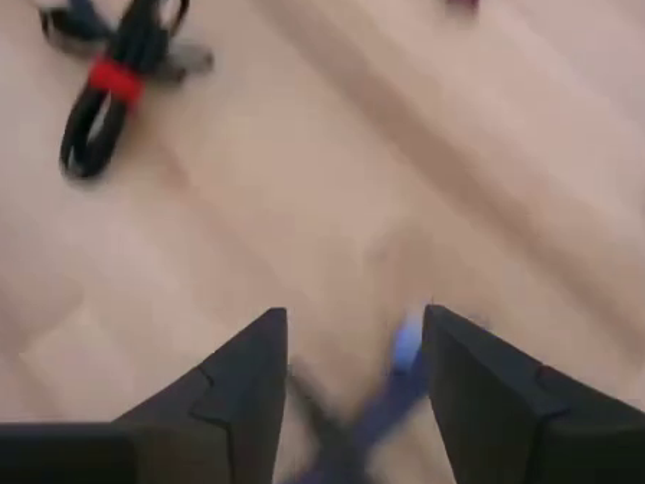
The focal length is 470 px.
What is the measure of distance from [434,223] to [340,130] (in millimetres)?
84

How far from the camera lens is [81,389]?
0.818 ft

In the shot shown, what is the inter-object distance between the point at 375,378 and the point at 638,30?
0.308 m

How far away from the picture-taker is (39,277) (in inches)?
10.46

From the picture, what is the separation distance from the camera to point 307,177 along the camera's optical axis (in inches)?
11.44

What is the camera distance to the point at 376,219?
0.285 meters

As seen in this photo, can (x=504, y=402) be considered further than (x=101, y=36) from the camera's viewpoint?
No

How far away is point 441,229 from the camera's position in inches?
11.20

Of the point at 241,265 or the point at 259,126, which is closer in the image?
the point at 241,265

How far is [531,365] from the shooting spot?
0.077 metres

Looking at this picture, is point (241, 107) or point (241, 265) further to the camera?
point (241, 107)

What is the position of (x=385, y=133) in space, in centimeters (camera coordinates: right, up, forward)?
(4.0, 7.0, 30.2)

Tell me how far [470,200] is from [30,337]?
0.269 meters

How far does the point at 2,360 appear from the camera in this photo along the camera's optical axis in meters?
0.252

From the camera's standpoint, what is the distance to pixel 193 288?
26.8 cm

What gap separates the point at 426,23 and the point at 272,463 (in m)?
0.320

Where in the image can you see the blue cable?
(383, 395)

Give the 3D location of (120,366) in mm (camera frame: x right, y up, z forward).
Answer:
(-111, -69, 254)
